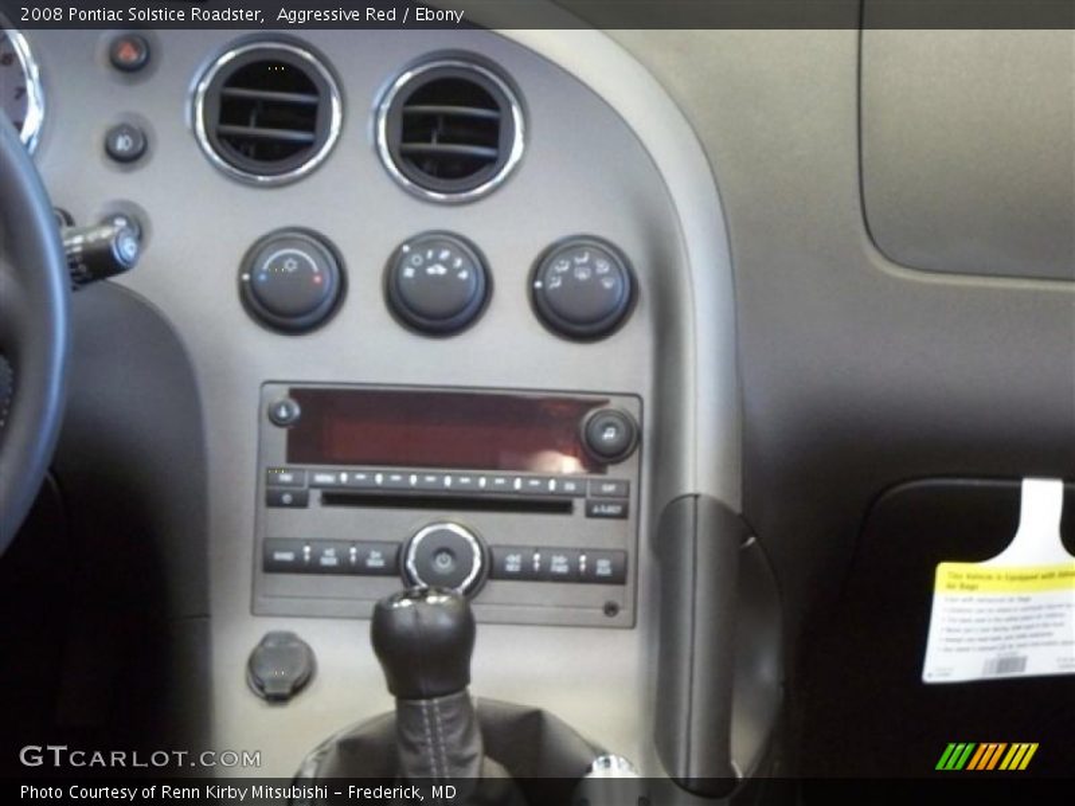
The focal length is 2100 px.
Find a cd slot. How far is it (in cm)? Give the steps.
Position in the image: (445, 501)
Edges: (321, 496), (574, 507)
Apparent size = sqrt((574 - 321)^2 + (507 - 496)^2) = 253 px
Real size: about 12.6 cm
Depth = focal length * real size / apparent size = 2100 * 12.6 / 253 = 104.6 cm
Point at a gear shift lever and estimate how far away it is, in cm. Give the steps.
Position in the image: (430, 683)
Edges: (415, 589), (445, 779)
Apparent size = sqrt((445 - 415)^2 + (779 - 589)^2) = 192 px
Real size: about 8.4 cm
Depth = focal length * real size / apparent size = 2100 * 8.4 / 192 = 91.9 cm
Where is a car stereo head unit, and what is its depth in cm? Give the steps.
Position in the image: (448, 501)
Edges: (260, 493), (636, 509)
Apparent size = sqrt((636 - 260)^2 + (509 - 493)^2) = 376 px
Real size: about 18.7 cm
Depth = focal length * real size / apparent size = 2100 * 18.7 / 376 = 104.4 cm
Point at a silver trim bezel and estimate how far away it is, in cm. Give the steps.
Position in the image: (261, 176)
Edges: (194, 114), (341, 113)
Apparent size = sqrt((341 - 194)^2 + (114 - 113)^2) = 147 px
Real size: about 7.4 cm
Depth = focal length * real size / apparent size = 2100 * 7.4 / 147 = 105.7 cm
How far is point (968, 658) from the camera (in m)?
1.117
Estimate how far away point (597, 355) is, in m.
1.044
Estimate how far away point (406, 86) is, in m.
1.053
